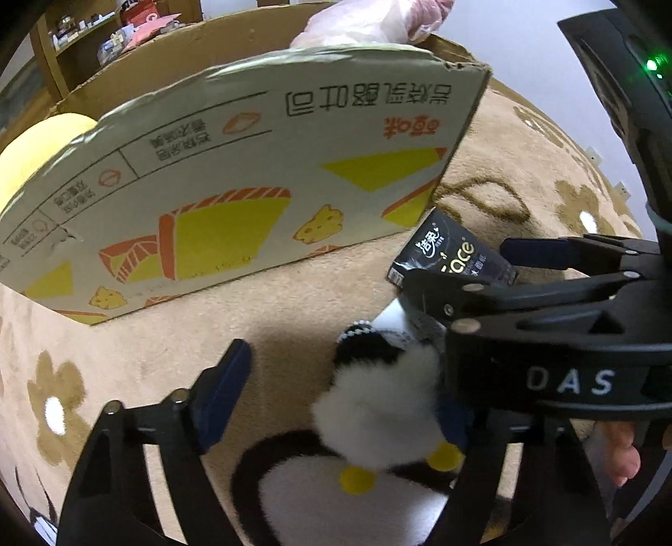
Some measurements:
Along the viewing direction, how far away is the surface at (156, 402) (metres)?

Approximately 0.107 m.

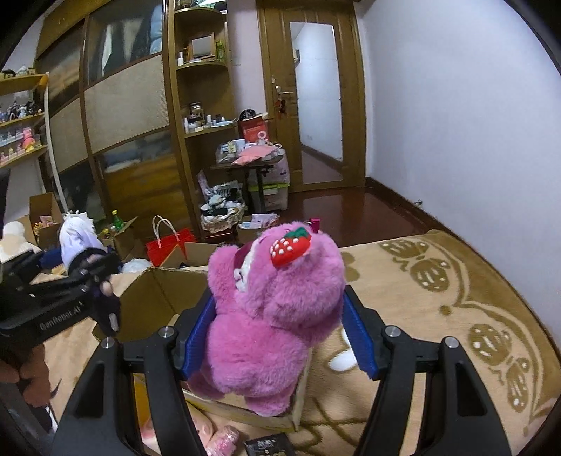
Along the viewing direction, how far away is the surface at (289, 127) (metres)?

Approximately 1.682 m.

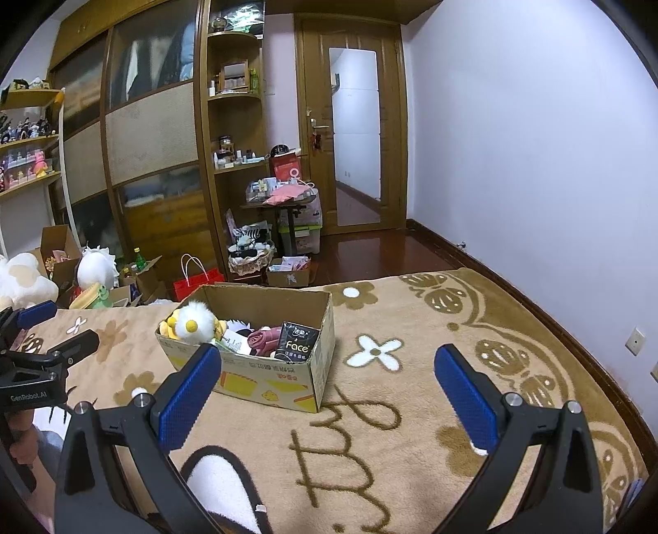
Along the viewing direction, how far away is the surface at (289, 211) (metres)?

Approximately 1.397 m.

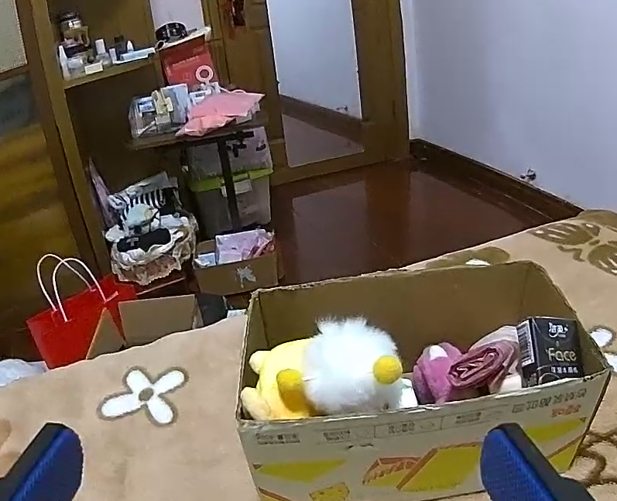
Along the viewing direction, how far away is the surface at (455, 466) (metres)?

Approximately 0.287 m.

